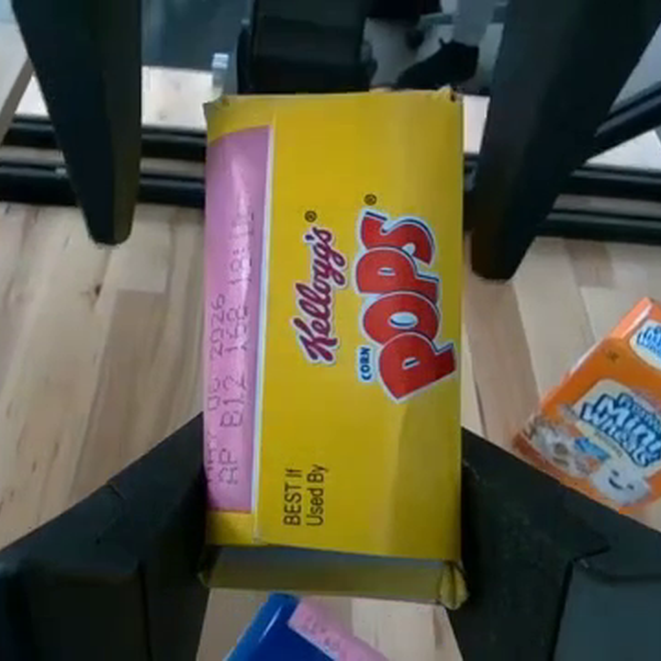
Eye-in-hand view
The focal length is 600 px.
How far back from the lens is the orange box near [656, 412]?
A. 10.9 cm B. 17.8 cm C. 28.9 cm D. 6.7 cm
C. 28.9 cm
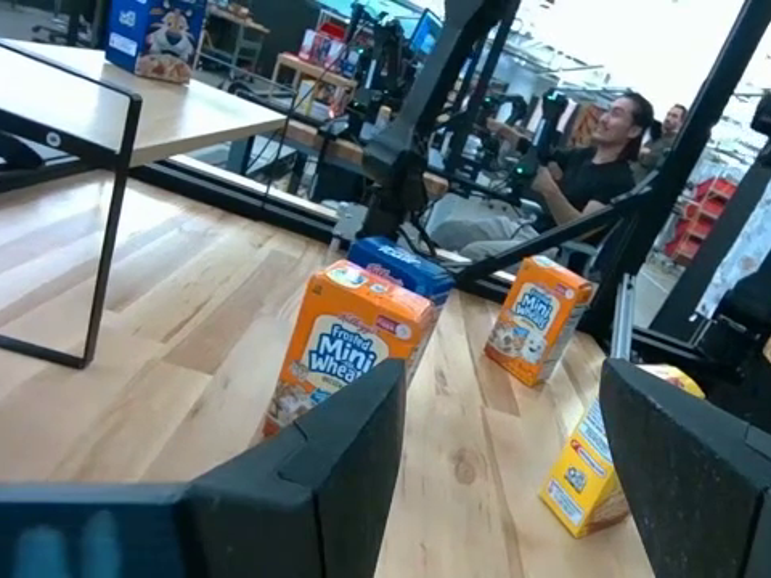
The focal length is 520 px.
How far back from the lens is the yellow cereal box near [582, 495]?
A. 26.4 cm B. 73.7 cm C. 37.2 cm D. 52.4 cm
C. 37.2 cm
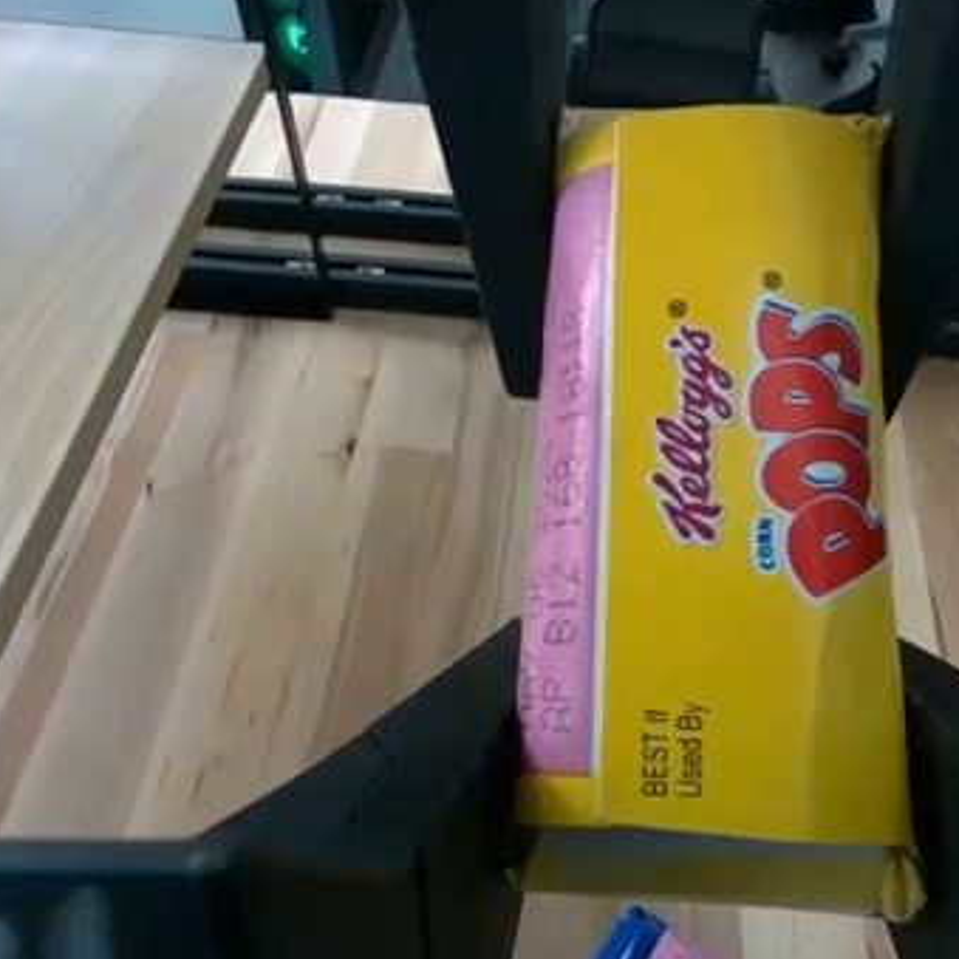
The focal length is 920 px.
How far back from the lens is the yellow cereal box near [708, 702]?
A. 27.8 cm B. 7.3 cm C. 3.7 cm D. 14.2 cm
B. 7.3 cm
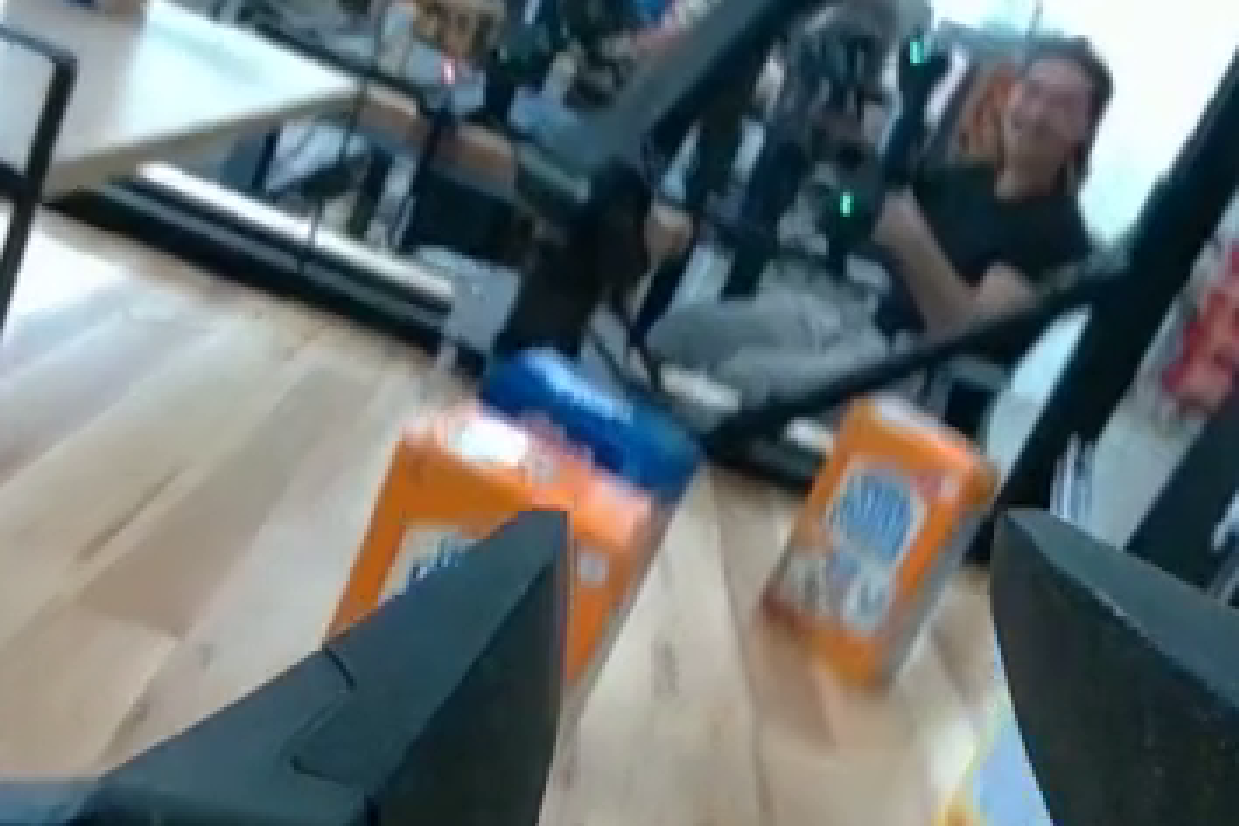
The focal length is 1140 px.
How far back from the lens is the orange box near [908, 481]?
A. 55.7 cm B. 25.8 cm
A. 55.7 cm
